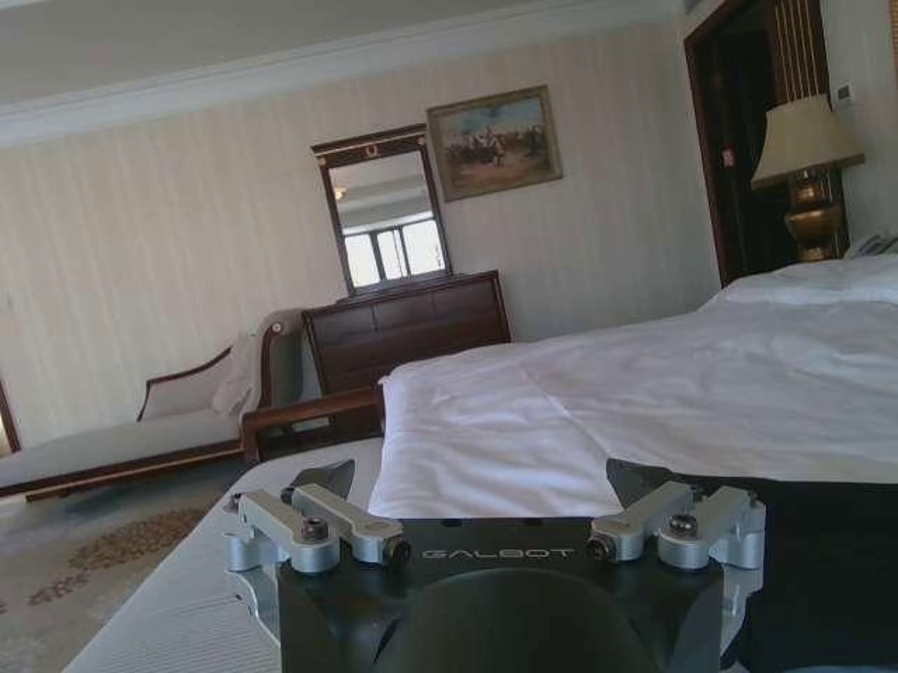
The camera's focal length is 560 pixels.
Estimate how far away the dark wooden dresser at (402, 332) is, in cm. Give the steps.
True size ≈ 112.9 cm
Opposite edges: (313, 352), (503, 311)
Size in pixels = √((503 − 313)² + (352 − 311)²) = 194 px
Distance = focal length × true size / size in pixels = 560 × 112.9 / 194 = 325.9 cm
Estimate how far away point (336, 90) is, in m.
3.544
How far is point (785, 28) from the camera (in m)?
2.675
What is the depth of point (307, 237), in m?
3.610
